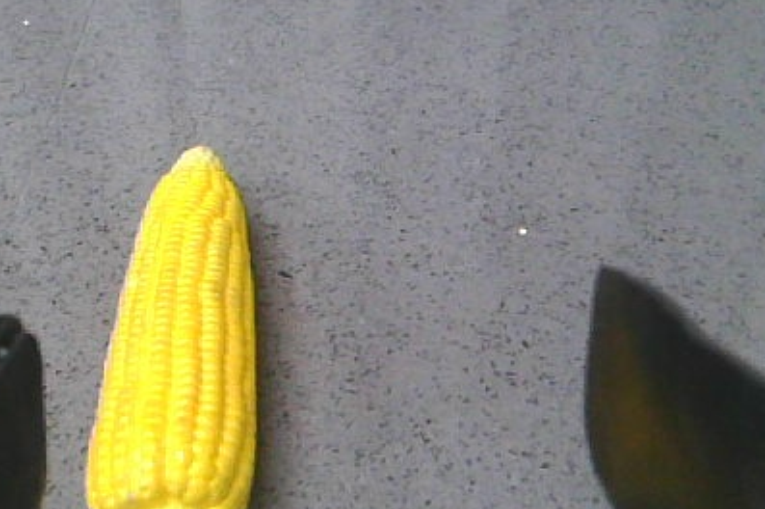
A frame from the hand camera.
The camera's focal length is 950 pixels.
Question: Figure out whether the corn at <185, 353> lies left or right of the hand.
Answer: left

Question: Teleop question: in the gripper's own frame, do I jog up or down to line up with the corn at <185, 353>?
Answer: down

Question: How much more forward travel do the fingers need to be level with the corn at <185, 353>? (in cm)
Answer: approx. 15.8 cm

